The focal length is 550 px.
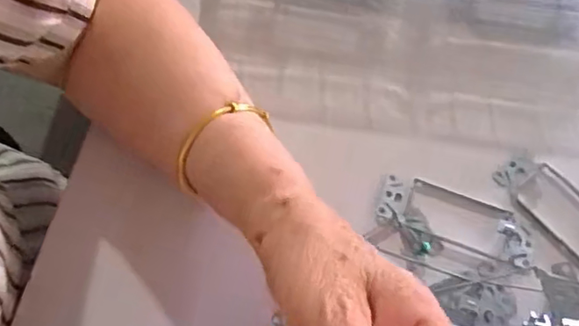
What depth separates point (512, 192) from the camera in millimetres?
387

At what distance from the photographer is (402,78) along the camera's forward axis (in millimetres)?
421

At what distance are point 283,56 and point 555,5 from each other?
209mm

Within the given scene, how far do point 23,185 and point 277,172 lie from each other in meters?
0.248

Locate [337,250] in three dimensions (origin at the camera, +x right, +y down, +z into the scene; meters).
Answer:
(0.023, 0.041, 0.262)

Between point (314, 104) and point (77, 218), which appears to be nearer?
point (77, 218)

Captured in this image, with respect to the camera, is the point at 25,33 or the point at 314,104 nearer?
the point at 25,33

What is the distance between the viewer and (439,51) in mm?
430

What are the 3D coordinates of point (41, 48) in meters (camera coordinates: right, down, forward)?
(-0.148, -0.069, 0.331)

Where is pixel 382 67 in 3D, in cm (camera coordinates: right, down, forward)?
(7.3, -7.4, 42.4)

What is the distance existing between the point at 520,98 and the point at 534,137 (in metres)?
0.032

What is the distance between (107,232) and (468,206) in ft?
0.807

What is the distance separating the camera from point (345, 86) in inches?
16.41

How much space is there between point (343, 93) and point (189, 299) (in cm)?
18.3

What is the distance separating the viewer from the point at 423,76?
0.423m

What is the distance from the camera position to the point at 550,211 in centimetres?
38.1

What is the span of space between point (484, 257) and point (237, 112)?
0.189 metres

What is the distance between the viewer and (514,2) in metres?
0.416

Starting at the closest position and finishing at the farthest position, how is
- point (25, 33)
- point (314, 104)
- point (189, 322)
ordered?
1. point (25, 33)
2. point (189, 322)
3. point (314, 104)

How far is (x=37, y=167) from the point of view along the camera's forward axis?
0.469 meters

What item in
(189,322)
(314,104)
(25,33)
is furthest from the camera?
(314,104)

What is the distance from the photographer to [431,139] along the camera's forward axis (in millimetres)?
404

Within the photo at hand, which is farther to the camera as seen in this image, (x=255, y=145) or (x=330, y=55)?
(x=330, y=55)
